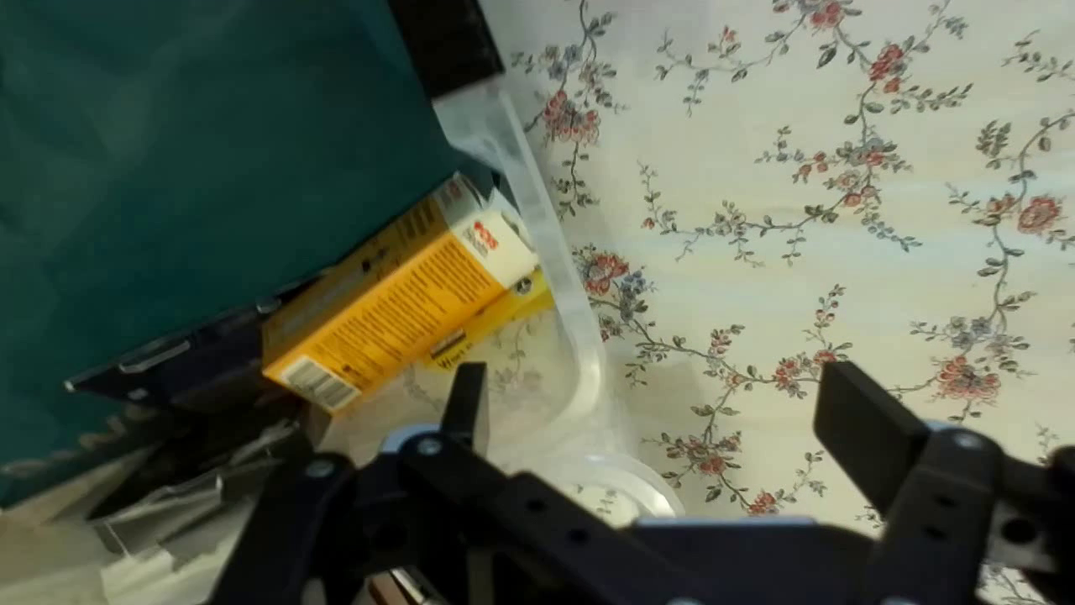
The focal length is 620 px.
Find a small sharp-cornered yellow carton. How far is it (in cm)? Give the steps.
Location: (449, 255)
Endpoints: (355, 250), (431, 348)
Size in the image = √((431 - 355)² + (348 - 250)²) = 124 px
Actual size ≈ 6.2 cm
Distance = focal length × actual size / size in the image = 620 × 6.2 / 124 = 31.0 cm
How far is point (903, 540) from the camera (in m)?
0.08
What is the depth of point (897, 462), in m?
0.13
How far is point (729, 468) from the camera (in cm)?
47.3
